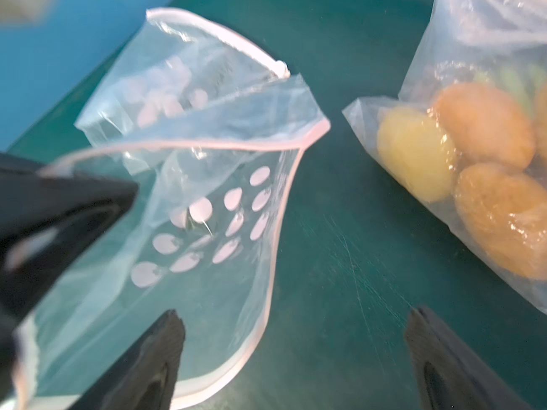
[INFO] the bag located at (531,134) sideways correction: right 18.3 cm
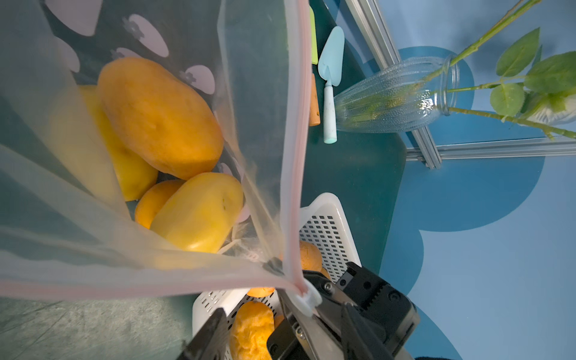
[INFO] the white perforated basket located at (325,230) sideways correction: right 6.6 cm
